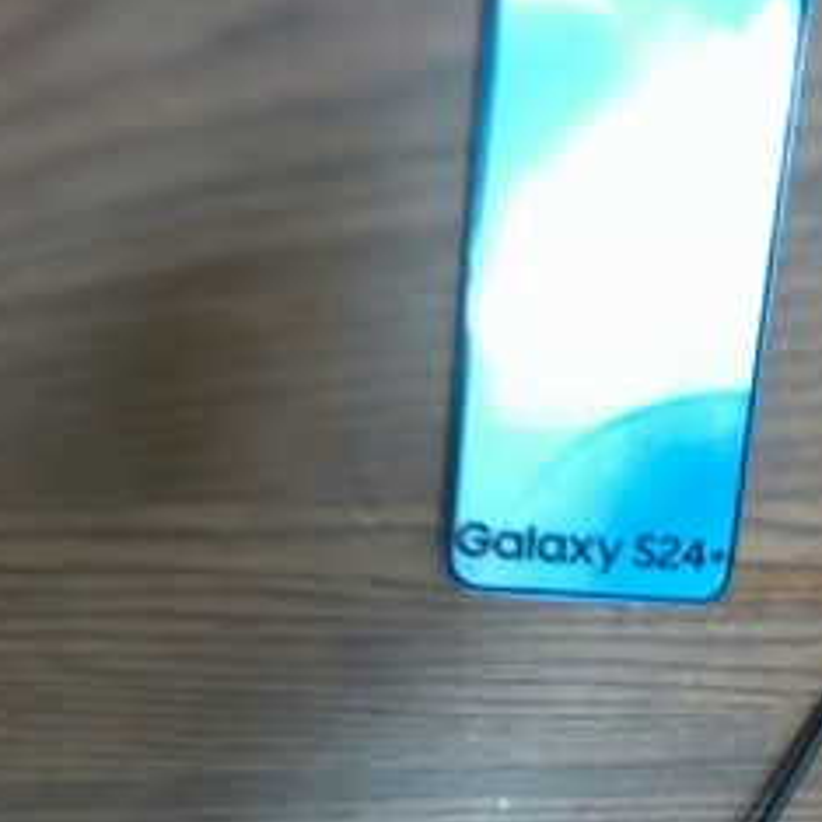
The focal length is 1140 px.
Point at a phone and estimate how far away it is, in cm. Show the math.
Location: (645, 29)
Edges: (468, 254), (771, 283)
Size in the image = √((771 - 468)² + (283 - 254)²) = 304 px
Real size ≈ 7.5 cm
Depth = focal length · real size / size in the image = 1140 · 7.5 / 304 = 28.1 cm
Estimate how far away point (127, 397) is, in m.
0.28
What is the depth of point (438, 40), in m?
0.27
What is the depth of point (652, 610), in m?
0.31
